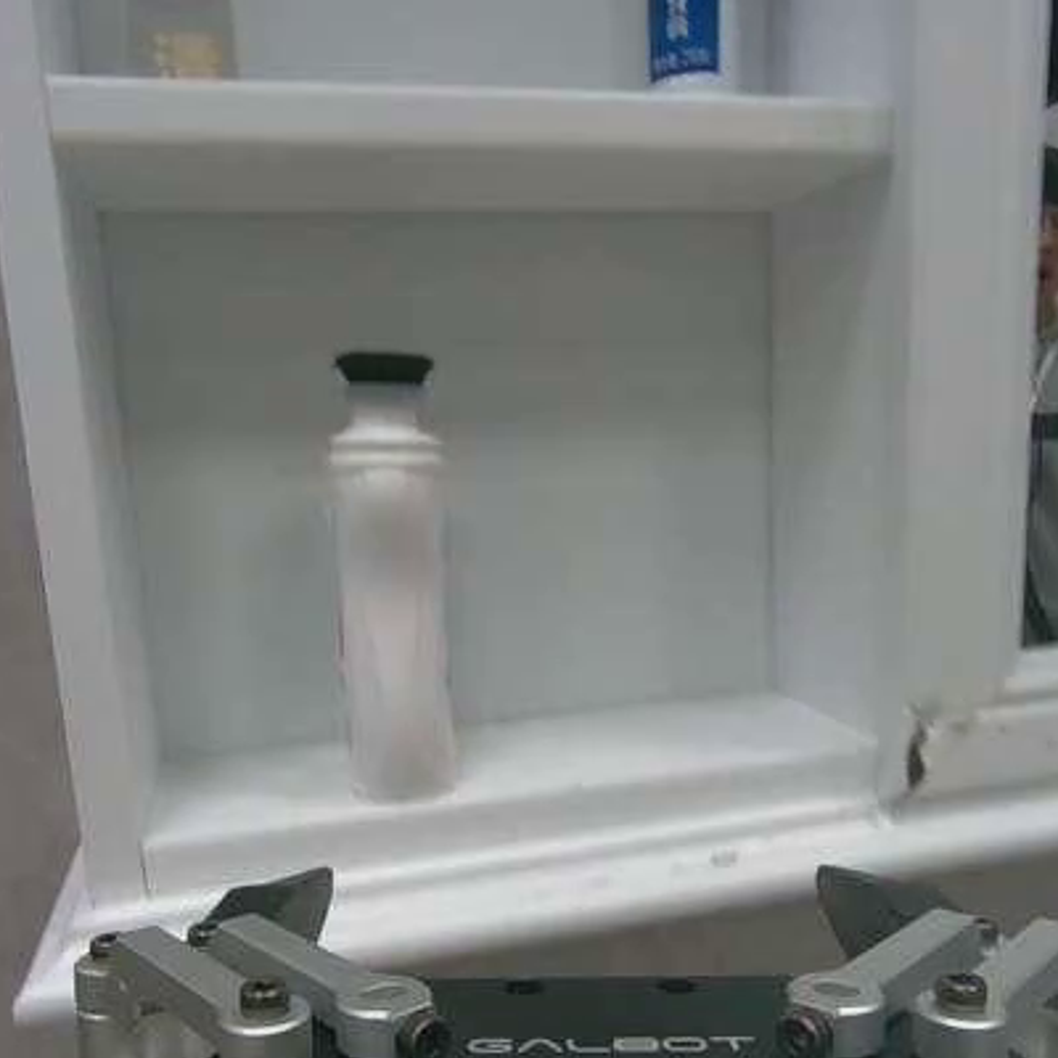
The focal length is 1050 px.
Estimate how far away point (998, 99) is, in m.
0.334
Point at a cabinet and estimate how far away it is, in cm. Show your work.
Location: (469, 141)
Edges: (654, 98), (696, 909)
Apparent span = √((696 - 654)² + (909 - 98)²) = 812 px
Real span ≈ 26.5 cm
Depth = focal length · real span / apparent span = 1050 · 26.5 / 812 = 34.3 cm
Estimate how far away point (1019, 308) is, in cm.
35.2
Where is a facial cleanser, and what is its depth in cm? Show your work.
Location: (392, 577)
Edges: (381, 354), (401, 798)
Apparent span = √((401 - 381)² + (798 - 354)²) = 444 px
Real span ≈ 14.9 cm
Depth = focal length · real span / apparent span = 1050 · 14.9 / 444 = 35.2 cm
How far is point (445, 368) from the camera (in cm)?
42.3
